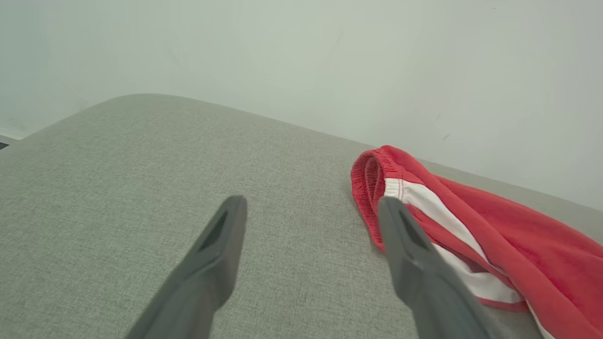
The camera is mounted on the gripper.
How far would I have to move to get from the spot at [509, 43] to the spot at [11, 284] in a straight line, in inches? Looks like 29.8 inches.
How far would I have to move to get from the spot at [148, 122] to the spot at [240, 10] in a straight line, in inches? Looks like 12.8 inches.
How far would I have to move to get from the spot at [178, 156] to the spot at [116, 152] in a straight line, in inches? Looks like 2.5 inches.
